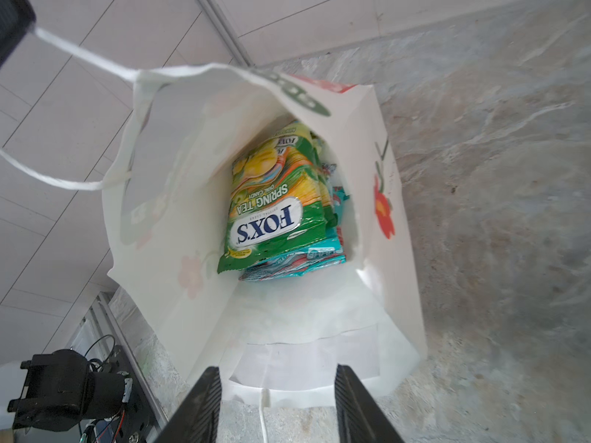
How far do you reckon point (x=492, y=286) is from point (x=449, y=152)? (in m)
roughly 0.160 m
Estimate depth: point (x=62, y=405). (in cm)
roughly 29.4 cm
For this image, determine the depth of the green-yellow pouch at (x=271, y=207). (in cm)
roughly 27.1 cm
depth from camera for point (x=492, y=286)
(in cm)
roughly 24.5 cm
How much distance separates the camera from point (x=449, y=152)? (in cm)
roughly 32.9 cm
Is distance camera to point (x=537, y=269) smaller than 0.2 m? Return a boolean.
false
